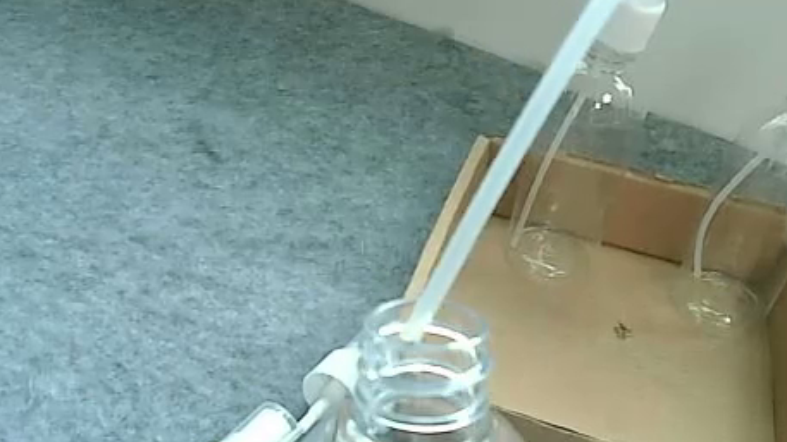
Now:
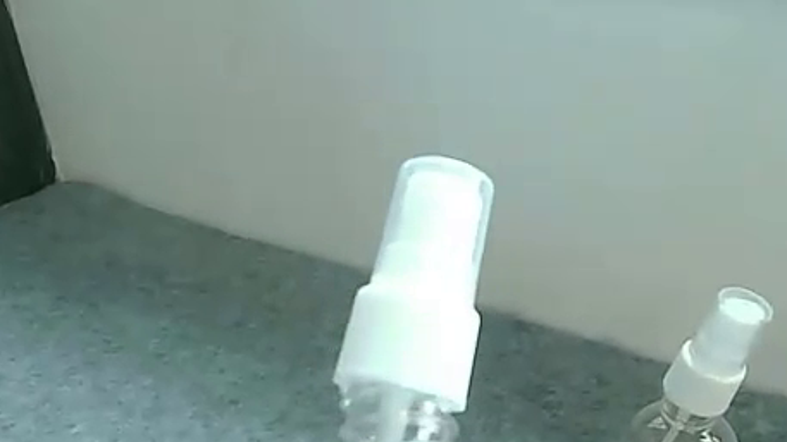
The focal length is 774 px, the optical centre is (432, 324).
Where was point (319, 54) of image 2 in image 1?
out of view
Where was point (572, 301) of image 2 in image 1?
[504, 21]
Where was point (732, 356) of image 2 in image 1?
out of view
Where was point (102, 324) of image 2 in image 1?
out of view
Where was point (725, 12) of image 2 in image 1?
out of view
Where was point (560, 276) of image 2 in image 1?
out of view
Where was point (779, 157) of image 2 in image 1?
out of view
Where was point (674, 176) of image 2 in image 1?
out of view
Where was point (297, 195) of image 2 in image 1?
out of view
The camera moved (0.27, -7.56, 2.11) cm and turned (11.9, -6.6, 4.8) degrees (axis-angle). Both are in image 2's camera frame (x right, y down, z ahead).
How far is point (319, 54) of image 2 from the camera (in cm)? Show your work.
In image 1: out of view, so can't triangulate
Depth by eye: about 49.0 cm
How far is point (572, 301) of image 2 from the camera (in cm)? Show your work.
In image 1: (504, 21)
Lens distortion: small
Without the rotation = (504, 21) rotated by (-11.9, 6.6, -4.8) degrees = (571, 183)
Parallax in y = 183 - 301 = -118 px
Pixels from centre = 183 - 324 = -141 px
Depth = (focal length * move down - pixels from centre * move ahead) / parallax = (774 * (-7.56) - (-141) * 2.11) / (-118) = (-5851.44 - (-297.51)) / (-118) = -5553.93 / (-118) = 47.1 cm
